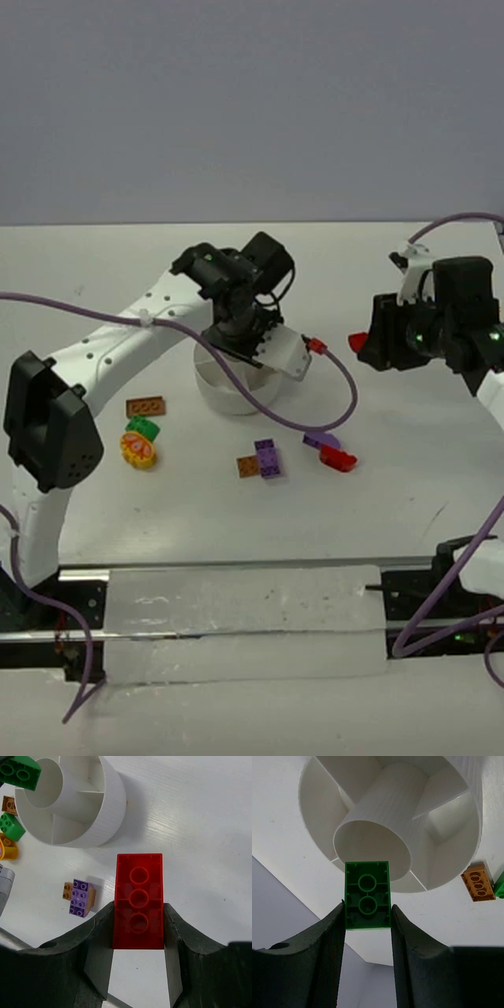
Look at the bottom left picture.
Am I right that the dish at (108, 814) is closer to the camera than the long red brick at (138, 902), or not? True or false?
False
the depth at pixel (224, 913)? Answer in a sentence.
Pixel (224, 913) is at a depth of 30.2 centimeters.
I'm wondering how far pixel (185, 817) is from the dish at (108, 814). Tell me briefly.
Straight-line distance, the dish at (108, 814) to pixel (185, 817): 12.0 centimeters.
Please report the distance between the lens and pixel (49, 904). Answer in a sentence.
From the lens, pixel (49, 904) is about 42.7 centimeters away.
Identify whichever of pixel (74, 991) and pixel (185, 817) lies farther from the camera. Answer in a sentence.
Ranking pixel (74, 991) and pixel (185, 817) by depth, the farther comes out as pixel (185, 817).
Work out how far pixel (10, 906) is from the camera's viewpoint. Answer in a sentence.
Along the camera's viewing axis, pixel (10, 906) is 46.7 centimeters out.
